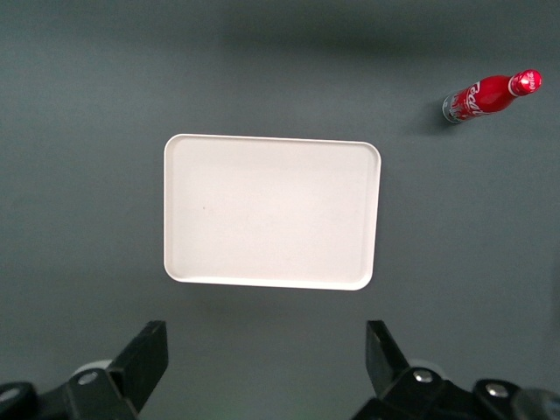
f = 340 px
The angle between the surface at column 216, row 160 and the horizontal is 0°.
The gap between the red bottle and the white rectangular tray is 12.3 cm.
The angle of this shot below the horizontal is 83°.
